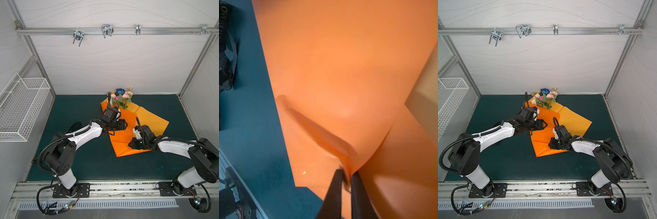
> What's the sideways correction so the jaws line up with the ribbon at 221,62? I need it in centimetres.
29.7 centimetres left
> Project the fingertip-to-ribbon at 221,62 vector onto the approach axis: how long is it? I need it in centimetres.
~25.5 centimetres
